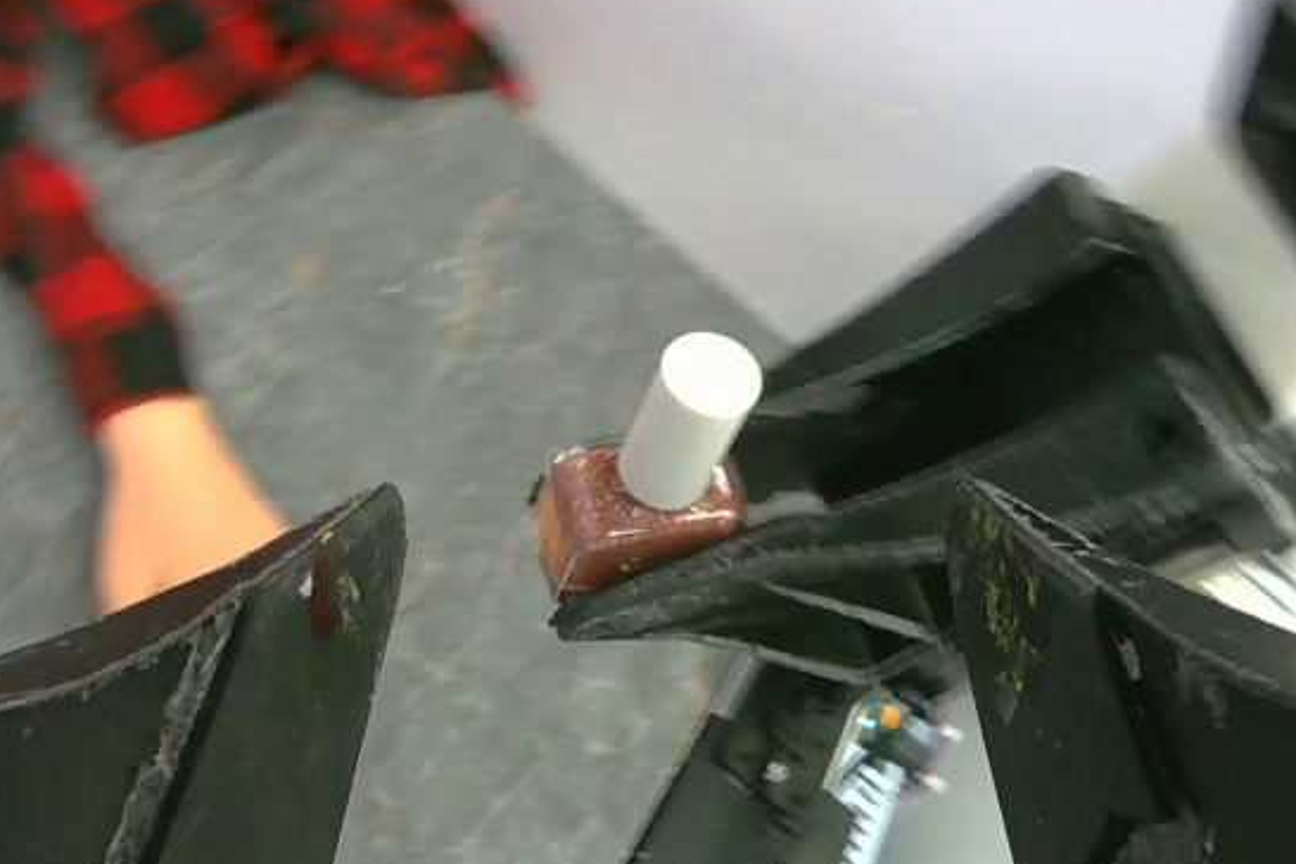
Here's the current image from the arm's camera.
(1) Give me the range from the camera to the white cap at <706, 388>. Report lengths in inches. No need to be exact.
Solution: 6
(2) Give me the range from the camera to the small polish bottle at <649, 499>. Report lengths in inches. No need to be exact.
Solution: 6
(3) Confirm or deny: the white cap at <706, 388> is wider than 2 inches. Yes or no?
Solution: No
